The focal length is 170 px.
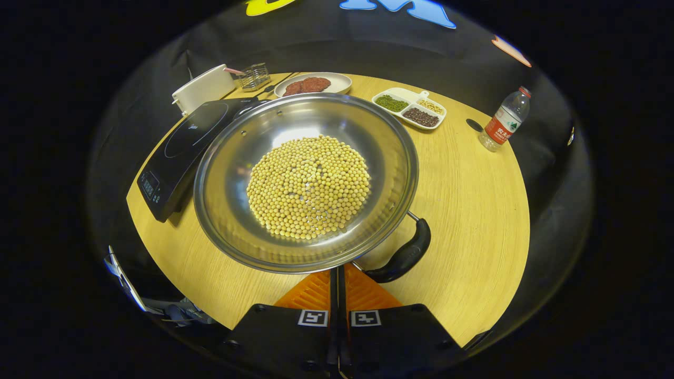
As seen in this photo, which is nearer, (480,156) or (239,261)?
(239,261)

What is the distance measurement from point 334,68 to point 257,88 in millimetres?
289

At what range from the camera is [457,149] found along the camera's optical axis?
0.896ft

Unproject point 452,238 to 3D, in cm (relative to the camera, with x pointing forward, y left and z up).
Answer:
(19.5, -16.5, -7.4)

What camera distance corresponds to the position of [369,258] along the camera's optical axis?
0.189 m

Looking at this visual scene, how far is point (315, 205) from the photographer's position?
180 mm

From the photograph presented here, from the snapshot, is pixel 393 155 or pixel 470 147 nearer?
pixel 393 155

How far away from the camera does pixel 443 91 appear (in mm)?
399

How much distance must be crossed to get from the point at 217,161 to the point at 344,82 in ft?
1.359

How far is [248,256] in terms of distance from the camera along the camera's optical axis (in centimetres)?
11.6

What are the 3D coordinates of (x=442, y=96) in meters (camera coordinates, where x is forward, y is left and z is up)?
(0.397, -0.349, 0.369)

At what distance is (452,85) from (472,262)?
603 mm

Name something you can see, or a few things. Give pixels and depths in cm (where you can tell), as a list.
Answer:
- cooktop [184, 142]
- pot [305, 181]: 19.3 cm
- wooden table [474, 210]: 21.1 cm

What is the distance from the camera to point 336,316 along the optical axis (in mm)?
68

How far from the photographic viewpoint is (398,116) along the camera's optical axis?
29.9 centimetres

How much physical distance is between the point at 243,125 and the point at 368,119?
165mm

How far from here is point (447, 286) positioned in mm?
162
